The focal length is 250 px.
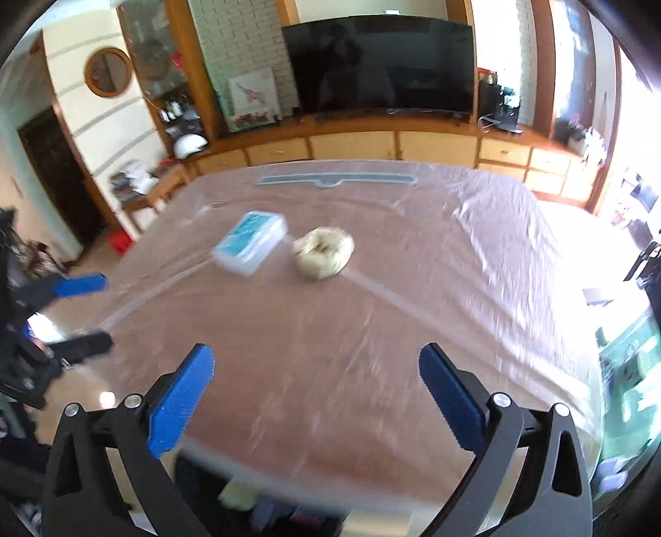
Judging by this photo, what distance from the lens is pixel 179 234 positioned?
37.1cm

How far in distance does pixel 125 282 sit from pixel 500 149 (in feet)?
6.694

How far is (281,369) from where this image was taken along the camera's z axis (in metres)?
0.204

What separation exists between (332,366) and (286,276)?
0.370 feet

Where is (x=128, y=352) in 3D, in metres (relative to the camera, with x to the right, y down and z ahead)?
(-0.231, 0.090, 0.236)

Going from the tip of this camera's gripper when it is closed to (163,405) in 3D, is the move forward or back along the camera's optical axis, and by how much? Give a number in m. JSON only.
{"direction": "back", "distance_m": 0.065}

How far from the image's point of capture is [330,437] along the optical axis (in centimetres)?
16.1

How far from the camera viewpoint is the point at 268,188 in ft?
1.329

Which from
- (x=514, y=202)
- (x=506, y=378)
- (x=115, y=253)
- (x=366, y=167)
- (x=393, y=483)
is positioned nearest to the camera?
(x=393, y=483)

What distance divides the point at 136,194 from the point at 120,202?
22.0 centimetres

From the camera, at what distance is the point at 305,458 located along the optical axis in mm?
153

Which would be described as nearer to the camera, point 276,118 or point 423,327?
point 423,327

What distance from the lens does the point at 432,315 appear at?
21.0cm

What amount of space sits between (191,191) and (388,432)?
54.4cm

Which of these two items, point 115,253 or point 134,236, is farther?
point 115,253

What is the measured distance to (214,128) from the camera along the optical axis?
5.841 feet

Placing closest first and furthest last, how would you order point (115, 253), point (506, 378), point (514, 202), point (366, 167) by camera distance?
point (506, 378), point (514, 202), point (366, 167), point (115, 253)

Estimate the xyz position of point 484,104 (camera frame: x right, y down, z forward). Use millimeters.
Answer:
(1192, -1249, 1202)

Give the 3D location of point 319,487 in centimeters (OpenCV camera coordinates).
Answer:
(0.1, 14.9, 13.6)

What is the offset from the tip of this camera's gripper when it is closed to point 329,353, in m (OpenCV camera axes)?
(0.008, 0.026, 0.078)

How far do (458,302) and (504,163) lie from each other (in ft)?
6.085

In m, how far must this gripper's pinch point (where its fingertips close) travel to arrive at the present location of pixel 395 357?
0.093

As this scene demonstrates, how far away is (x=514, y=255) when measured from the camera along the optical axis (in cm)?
23.1

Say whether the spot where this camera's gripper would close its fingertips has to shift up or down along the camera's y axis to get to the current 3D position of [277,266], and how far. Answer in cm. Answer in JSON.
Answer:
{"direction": "up", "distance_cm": 5.0}

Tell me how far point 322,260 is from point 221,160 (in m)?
1.880

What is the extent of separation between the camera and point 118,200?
4.805 feet

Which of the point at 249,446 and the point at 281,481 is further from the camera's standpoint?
the point at 249,446
